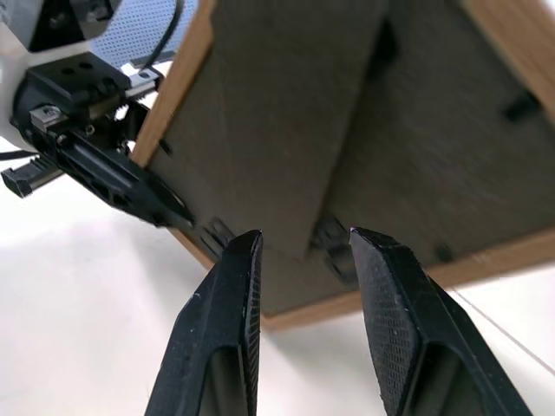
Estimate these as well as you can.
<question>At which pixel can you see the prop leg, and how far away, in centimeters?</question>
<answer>299,130, 10.2 centimetres</answer>
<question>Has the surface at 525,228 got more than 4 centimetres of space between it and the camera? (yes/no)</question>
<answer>Yes</answer>
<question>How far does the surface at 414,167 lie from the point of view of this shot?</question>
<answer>9.4 centimetres</answer>
